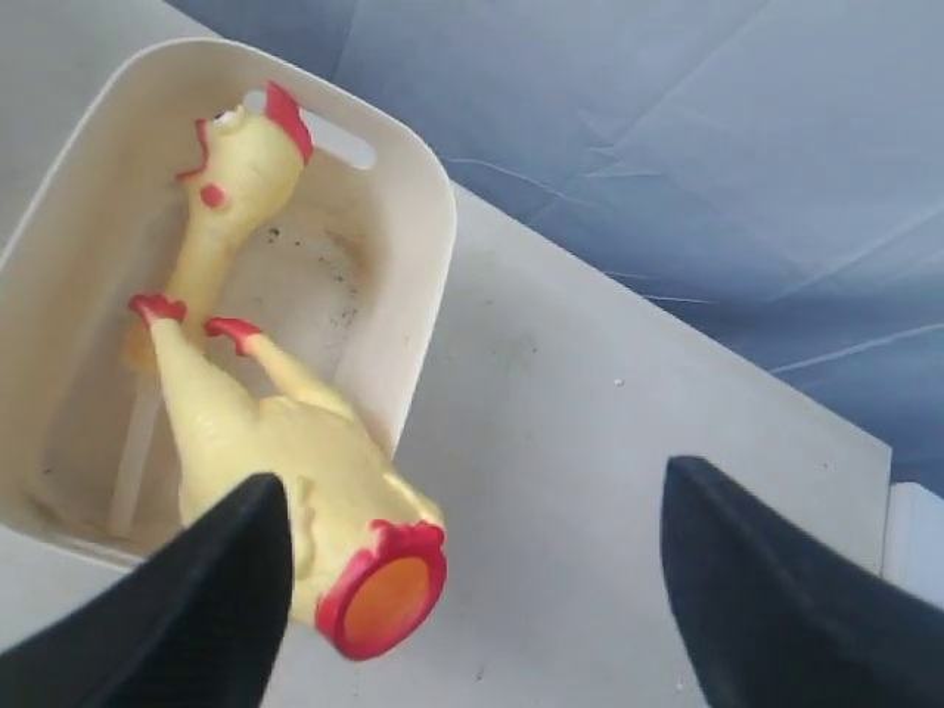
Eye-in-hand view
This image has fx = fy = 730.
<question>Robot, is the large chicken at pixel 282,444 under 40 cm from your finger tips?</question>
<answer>yes</answer>
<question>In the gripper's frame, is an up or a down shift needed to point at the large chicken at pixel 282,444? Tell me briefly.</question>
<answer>You'd move down.</answer>
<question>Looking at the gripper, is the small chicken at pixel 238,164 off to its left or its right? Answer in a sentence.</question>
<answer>To center on the small chicken at pixel 238,164, the arm must translate left.</answer>
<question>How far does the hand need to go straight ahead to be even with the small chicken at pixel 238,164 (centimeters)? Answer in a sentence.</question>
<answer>Ignoring sideways offset, the small chicken at pixel 238,164 is ahead of the fingertips along the approach axis by 27.8 cm.</answer>
